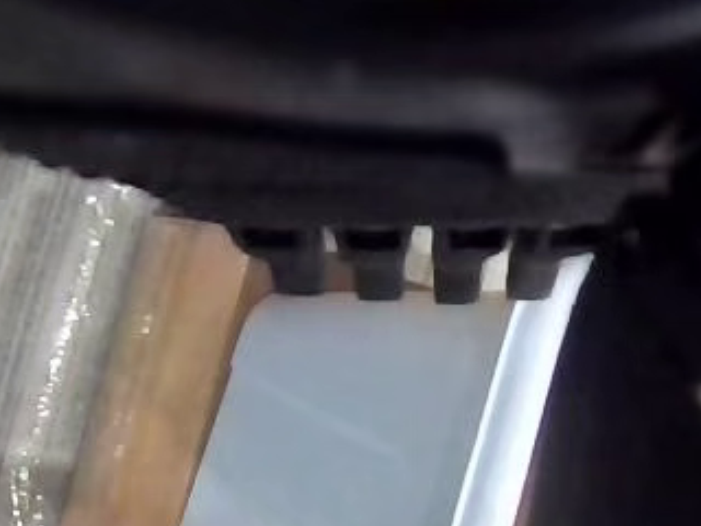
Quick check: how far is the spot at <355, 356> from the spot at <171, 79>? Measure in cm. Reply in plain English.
39.7 centimeters or so.
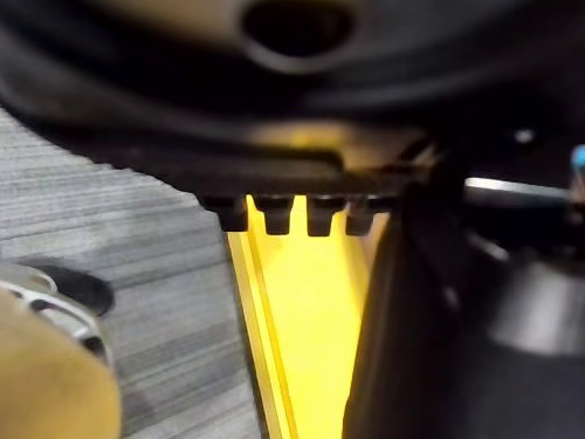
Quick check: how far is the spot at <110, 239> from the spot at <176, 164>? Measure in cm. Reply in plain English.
56.0 centimeters or so.
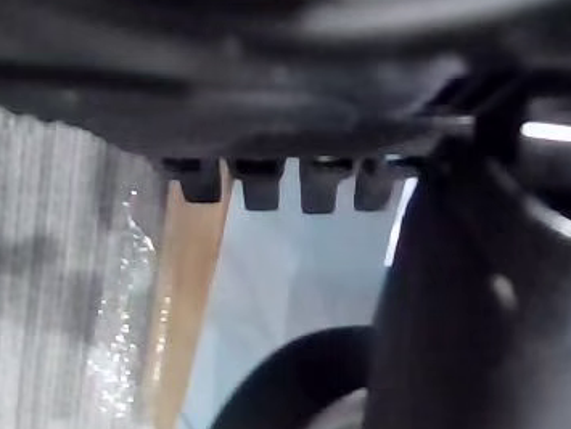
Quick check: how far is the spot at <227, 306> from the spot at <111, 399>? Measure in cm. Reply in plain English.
43.7 centimeters or so.
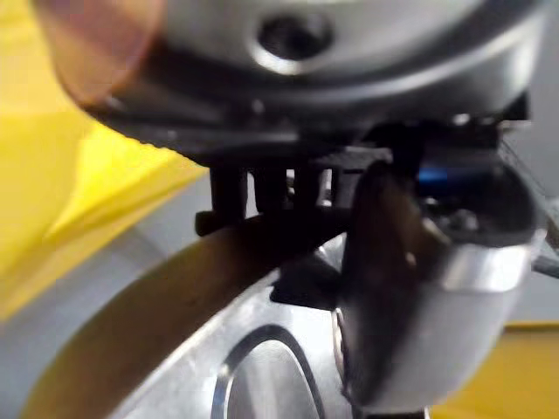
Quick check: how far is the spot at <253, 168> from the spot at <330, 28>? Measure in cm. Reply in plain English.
5.5 centimeters or so.
